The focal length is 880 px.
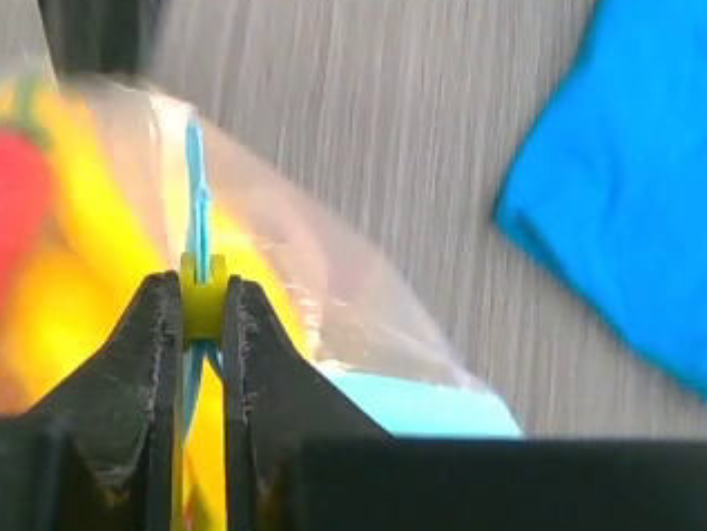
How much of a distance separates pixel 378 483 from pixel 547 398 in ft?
1.55

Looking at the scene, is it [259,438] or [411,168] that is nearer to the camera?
[259,438]

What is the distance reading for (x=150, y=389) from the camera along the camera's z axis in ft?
0.31

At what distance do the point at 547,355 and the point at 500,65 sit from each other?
6.34 inches

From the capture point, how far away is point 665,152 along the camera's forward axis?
1.726 ft

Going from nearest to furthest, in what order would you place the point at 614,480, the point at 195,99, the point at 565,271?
the point at 614,480, the point at 195,99, the point at 565,271

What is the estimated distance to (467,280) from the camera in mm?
473

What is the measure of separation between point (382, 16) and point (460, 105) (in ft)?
0.21

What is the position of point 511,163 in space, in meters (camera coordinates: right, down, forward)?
(0.085, -0.056, 0.492)

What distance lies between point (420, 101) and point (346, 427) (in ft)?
1.30

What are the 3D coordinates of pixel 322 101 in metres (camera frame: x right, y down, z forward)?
(-0.016, -0.082, 0.437)

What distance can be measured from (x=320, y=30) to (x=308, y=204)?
91 millimetres

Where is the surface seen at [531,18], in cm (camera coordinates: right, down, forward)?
(10.1, -14.2, 51.0)

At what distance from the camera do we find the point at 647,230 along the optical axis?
51.5 cm

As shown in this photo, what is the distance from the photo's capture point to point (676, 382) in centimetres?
54.3

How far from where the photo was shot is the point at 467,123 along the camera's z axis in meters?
0.48

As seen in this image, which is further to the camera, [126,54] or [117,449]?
[126,54]

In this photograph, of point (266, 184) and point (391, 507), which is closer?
point (391, 507)

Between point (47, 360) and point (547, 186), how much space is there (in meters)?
0.34

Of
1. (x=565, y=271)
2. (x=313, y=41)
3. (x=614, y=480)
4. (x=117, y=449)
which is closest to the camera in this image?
(x=614, y=480)

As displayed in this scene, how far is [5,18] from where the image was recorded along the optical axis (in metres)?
0.36

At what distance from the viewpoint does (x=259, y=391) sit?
0.315 ft

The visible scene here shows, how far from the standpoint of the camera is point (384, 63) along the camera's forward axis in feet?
1.50
